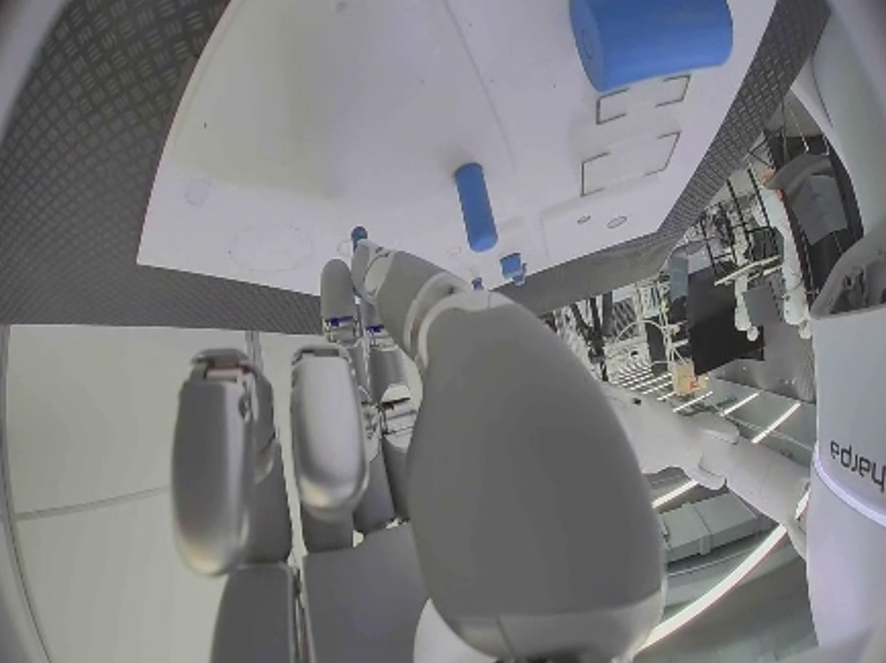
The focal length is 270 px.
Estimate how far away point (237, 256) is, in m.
0.169
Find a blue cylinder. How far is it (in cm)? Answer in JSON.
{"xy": [478, 219], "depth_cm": 13.5}
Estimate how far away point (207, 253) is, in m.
0.152
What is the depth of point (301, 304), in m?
0.299
